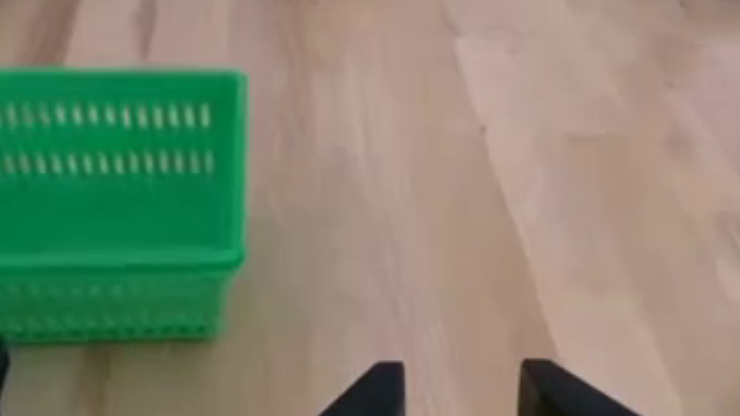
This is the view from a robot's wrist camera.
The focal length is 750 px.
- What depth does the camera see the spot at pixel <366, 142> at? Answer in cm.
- About 40.2 cm
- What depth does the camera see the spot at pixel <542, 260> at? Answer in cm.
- About 34.9 cm
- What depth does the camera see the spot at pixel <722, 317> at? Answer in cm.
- About 33.1 cm
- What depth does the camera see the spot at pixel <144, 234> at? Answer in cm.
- About 33.9 cm
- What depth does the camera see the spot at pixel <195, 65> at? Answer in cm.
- About 44.0 cm
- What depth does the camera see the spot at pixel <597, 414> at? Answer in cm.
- About 8.3 cm
